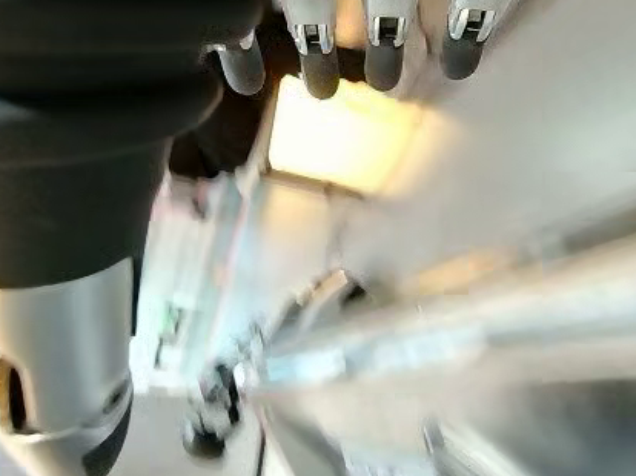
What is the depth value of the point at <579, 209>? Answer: 9.8 inches
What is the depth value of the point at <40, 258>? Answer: 3.0 inches
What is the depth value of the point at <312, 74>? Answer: 7.1 inches
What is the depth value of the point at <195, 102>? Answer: 2.7 inches
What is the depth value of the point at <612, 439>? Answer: 8.7 inches
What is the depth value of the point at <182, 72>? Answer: 2.6 inches
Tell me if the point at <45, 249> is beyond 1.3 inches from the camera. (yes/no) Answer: yes
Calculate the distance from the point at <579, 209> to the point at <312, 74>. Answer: 6.3 inches
